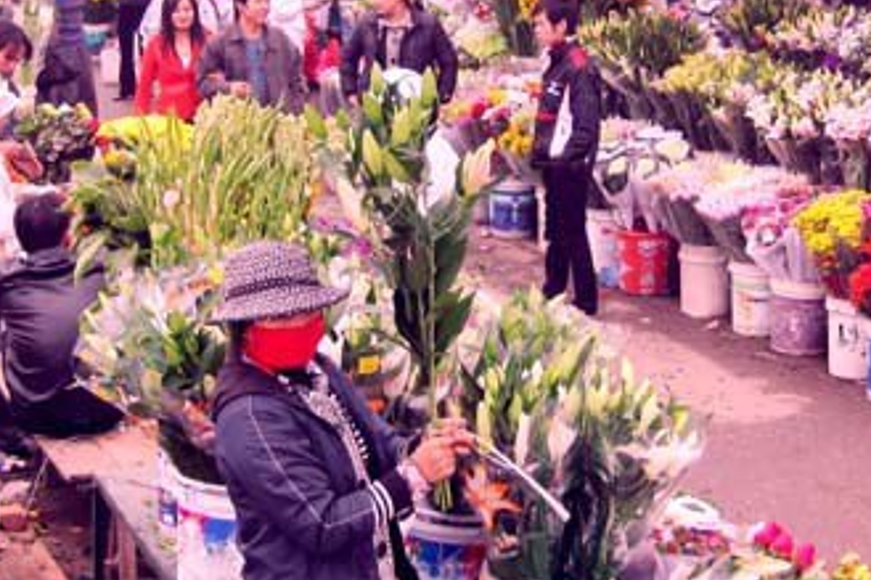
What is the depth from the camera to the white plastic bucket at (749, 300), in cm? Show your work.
Edges: (748, 262), (751, 337)
True size across the line of sight: about 36.9 cm
Size in pixels = sqrt((751 - 748)^2 + (337 - 262)^2) = 75 px
Focal length: about 2230 px
Distance = focal length * true size / size in pixels = 2230 * 36.9 / 75 = 1097.2 cm
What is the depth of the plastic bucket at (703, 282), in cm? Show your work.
Edges: (702, 245), (704, 320)
True size across the line of sight: about 38.3 cm
Size in pixels = sqrt((704 - 702)^2 + (320 - 245)^2) = 75 px
Distance = focal length * true size / size in pixels = 2230 * 38.3 / 75 = 1138.8 cm
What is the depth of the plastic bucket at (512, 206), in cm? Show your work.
Edges: (512, 180), (512, 237)
True size across the line of sight: about 34.0 cm
Size in pixels = 237 - 180 = 57 px
Distance = focal length * true size / size in pixels = 2230 * 34.0 / 57 = 1330.2 cm
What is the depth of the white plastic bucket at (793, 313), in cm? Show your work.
Edges: (796, 281), (796, 357)
True size across the line of sight: about 35.9 cm
Size in pixels = 357 - 281 = 76 px
Distance = focal length * true size / size in pixels = 2230 * 35.9 / 76 = 1053.4 cm
